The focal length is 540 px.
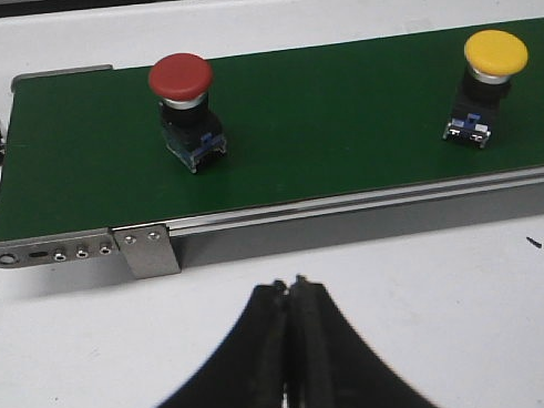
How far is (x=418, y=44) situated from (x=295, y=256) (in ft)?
0.672

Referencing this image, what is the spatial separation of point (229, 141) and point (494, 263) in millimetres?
225

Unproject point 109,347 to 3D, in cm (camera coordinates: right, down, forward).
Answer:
(-11.5, 10.1, 39.2)

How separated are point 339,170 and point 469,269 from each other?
0.134 meters

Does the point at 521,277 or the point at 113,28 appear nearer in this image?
the point at 521,277

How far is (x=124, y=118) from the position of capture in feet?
1.362

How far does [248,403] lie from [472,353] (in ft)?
1.170

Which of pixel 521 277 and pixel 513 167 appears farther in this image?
pixel 521 277

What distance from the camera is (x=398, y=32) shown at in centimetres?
57.4

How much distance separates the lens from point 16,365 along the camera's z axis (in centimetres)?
38.6

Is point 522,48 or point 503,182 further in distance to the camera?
point 503,182

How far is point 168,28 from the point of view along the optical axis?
1.906 feet

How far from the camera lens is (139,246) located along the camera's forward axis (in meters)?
0.379

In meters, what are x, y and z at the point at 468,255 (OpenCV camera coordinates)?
(0.154, 0.040, 0.426)

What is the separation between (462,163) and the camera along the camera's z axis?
0.383 meters

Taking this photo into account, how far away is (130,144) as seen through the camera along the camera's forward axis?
400 millimetres

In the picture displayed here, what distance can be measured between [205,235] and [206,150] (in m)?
0.091

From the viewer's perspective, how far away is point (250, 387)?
0.072 metres

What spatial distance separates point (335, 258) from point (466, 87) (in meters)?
0.160

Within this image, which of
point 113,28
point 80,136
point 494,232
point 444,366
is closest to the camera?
point 444,366

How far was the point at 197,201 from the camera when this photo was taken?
371 mm

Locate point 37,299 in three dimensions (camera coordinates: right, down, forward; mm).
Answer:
(-173, 71, 412)

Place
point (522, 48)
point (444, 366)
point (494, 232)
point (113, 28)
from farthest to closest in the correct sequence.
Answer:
point (113, 28) → point (494, 232) → point (444, 366) → point (522, 48)
